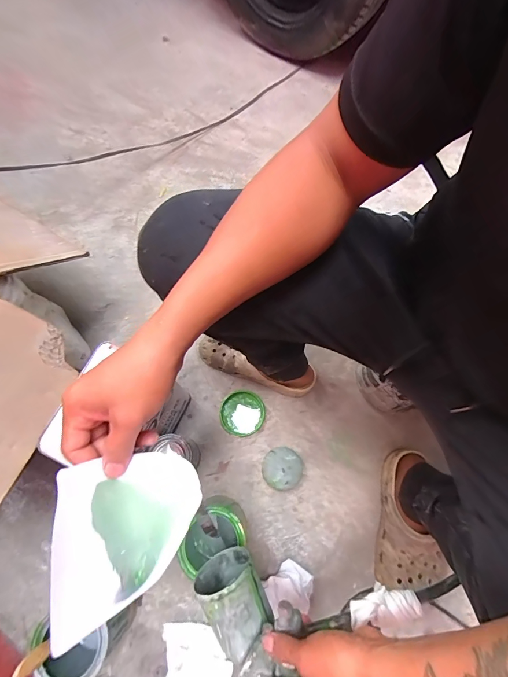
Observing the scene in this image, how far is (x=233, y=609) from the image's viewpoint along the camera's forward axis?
1.273ft

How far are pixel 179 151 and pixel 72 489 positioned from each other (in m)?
0.915

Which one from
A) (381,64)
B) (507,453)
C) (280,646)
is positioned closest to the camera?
(381,64)

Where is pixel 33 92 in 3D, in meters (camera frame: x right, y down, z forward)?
(-0.607, -0.676, 0.904)

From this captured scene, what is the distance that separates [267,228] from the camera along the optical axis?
27.4 centimetres

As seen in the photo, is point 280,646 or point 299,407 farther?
point 299,407

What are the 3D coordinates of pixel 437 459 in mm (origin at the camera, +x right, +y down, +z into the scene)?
(361, 238, 648)

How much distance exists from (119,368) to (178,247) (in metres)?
0.133

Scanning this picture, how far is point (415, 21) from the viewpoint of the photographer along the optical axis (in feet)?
0.623

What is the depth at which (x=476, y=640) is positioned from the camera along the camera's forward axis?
9.76 inches

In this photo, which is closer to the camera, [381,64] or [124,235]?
[381,64]

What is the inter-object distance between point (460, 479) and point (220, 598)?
11.92 inches

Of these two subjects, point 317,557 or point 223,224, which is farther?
point 317,557

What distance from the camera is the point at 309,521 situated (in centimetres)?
62.6

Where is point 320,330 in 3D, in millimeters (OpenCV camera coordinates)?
(76, -9, 373)

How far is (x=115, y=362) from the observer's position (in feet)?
0.877

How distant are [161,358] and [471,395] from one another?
0.299 metres

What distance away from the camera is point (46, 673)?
1.460 feet

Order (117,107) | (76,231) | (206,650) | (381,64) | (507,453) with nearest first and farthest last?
1. (381,64)
2. (507,453)
3. (206,650)
4. (76,231)
5. (117,107)

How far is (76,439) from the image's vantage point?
0.261 meters

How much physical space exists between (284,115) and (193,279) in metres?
0.979

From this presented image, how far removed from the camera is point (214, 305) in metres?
0.284

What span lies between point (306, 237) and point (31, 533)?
717mm
